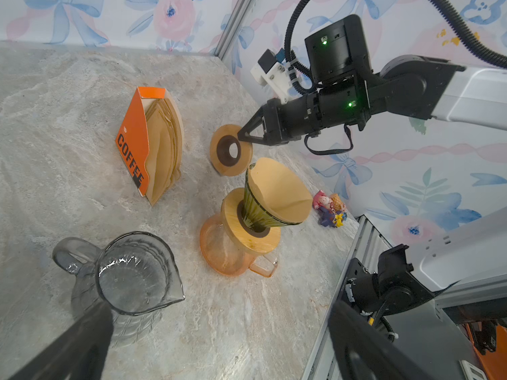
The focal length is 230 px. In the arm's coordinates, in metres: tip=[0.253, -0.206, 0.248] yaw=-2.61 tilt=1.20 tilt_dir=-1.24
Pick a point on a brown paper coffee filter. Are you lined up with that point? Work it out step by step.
Brown paper coffee filter: pixel (279, 189)
Going straight down, the gripper lands at: (124, 358)
Gap right in the picture: about 0.145 m
Gap up in the picture: about 0.179 m
Picture right, in the arm's axes = (cos(yaw), sin(yaw)) = (cos(-2.61), sin(-2.61)) = (-0.862, -0.507)
Picture up, in the arm's axes = (-sin(yaw), cos(yaw)) = (0.507, -0.862)
Move = gap right * picture right + gap up * picture up = 0.145 * (-0.862, -0.507) + 0.179 * (0.507, -0.862) = (-0.034, -0.228) m
New position = tip + move = (0.253, -0.206) + (-0.034, -0.228) = (0.219, -0.434) m
Length of the move = sqrt((-0.034)^2 + (-0.228)^2) = 0.231 m
Lined up (within 0.02 m)? 0.231 >= 0.02, so no
